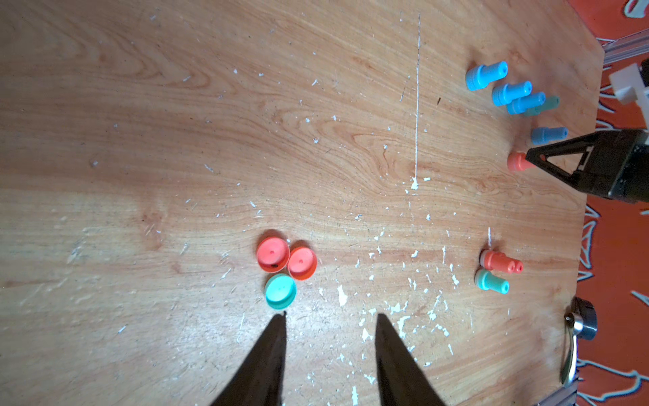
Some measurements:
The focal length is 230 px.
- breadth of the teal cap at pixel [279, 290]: 2.7 cm.
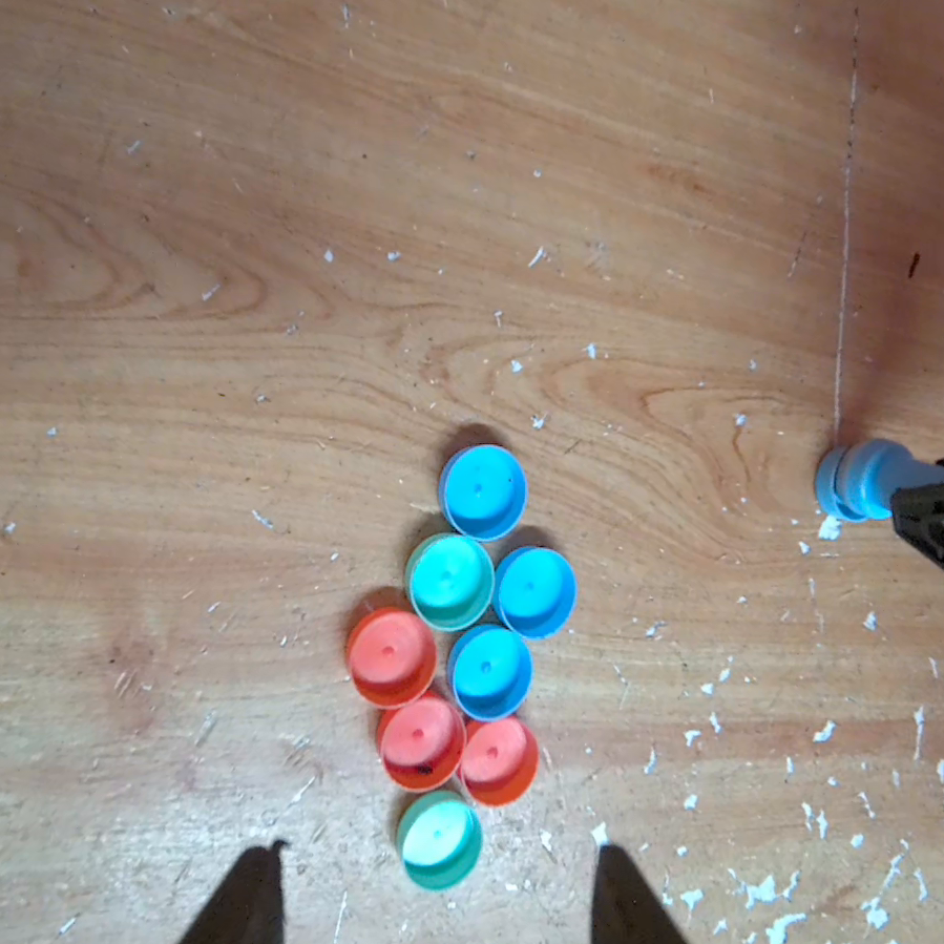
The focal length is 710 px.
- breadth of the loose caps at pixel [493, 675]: 2.8 cm.
